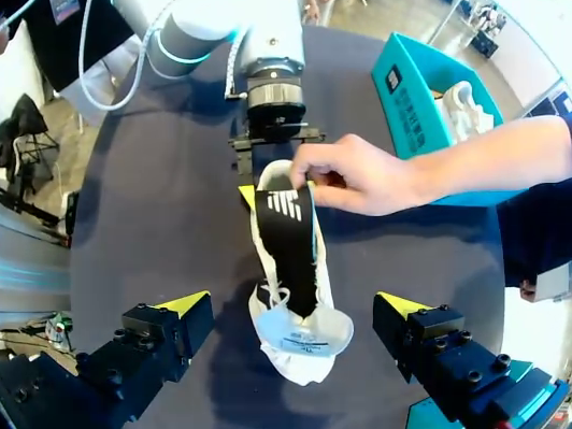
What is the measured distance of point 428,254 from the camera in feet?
1.162

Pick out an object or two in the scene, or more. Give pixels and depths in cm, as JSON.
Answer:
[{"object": "insole", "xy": [288, 240], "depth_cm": 22.3}]

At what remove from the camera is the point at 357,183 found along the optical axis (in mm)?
217

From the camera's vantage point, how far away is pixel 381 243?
35.0 cm

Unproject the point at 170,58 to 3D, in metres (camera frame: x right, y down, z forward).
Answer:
(-0.176, -0.232, 0.247)

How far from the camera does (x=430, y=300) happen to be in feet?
1.083

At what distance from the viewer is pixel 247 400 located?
260 millimetres

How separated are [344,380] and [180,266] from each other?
315mm

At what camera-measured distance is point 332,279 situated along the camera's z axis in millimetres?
327

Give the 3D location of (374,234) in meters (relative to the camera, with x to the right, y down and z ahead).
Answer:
(0.146, 0.034, 0.354)

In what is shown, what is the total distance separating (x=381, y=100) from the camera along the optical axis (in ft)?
1.444

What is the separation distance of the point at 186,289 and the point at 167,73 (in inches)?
13.69

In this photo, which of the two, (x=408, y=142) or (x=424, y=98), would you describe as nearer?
(x=424, y=98)

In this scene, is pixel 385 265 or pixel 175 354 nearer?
pixel 175 354

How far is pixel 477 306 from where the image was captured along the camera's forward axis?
333mm

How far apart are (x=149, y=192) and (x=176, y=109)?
18.2cm

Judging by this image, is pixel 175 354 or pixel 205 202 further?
pixel 205 202

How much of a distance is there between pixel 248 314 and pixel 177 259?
134mm
